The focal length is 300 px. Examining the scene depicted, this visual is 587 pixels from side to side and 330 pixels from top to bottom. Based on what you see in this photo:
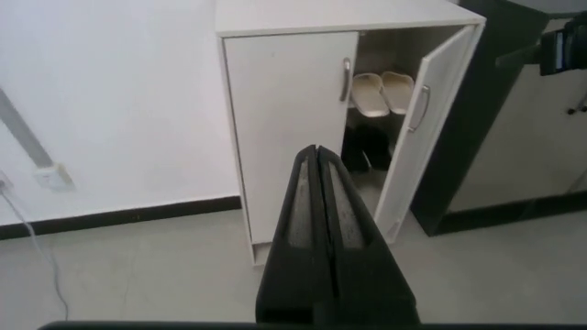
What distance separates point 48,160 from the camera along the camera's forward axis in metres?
1.016

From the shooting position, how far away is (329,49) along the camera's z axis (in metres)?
0.614

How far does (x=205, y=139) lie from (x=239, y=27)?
1.971 feet

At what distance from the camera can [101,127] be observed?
3.213ft

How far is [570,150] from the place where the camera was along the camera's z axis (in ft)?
3.485

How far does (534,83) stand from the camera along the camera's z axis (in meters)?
0.808

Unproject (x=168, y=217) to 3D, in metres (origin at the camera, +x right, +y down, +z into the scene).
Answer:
(-0.538, 0.213, 1.291)

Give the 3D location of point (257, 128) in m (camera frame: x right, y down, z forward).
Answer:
(-0.083, -0.093, 0.699)

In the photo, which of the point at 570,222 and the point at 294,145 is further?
the point at 570,222

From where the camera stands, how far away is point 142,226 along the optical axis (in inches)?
49.72

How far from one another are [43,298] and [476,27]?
5.184 ft

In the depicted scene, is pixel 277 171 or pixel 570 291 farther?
pixel 570 291

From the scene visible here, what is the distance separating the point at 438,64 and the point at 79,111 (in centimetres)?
102.3

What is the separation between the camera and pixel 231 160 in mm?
1165

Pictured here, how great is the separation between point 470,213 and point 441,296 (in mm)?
353

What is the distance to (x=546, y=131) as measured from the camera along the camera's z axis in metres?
0.957

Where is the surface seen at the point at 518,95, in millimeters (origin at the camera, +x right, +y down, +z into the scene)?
(633, -204, 828)

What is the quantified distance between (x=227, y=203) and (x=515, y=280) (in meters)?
1.198

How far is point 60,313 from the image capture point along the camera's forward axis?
39.94 inches

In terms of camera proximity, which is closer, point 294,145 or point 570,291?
point 294,145

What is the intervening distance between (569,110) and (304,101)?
0.860 m
